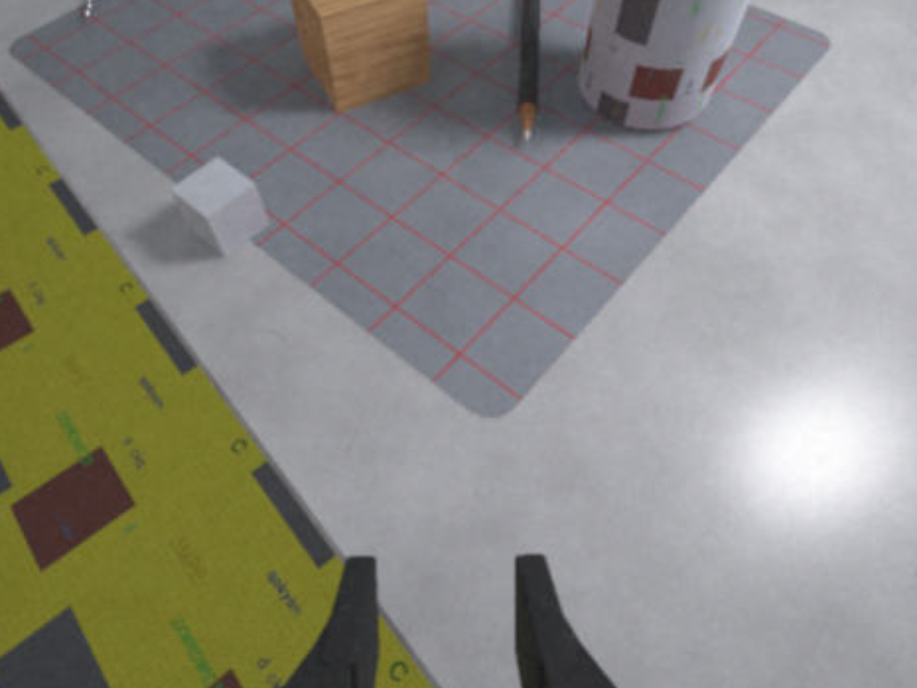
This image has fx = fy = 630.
<question>How far forward must the end effector still travel before its fingertips draw even with the block at pixel (359, 22)?</question>
<answer>8.1 inches</answer>
<question>Give me the in-plane correction for aiming the gripper at the pen at pixel (529, 54).</question>
<answer>1.8 inches to the right; 6.1 inches up</answer>
<question>I need to line up with the block at pixel (359, 22). How far sideways?</question>
<answer>1.5 inches to the left</answer>
<question>In this picture, the block at pixel (221, 206) is left of the gripper or right?</question>
<answer>Left</answer>
<question>wrist cam: the block at pixel (359, 22) above or below the jaws' center line, how far</question>
<answer>6.3 inches up</answer>
<question>Looking at the image, how far left or right of the fingertips is the can at pixel (663, 28)?</question>
<answer>3.6 inches to the right</answer>
<question>vertical offset of the block at pixel (221, 206) from the tool axis in the end effector's frame?</question>
<answer>3.0 inches up</answer>
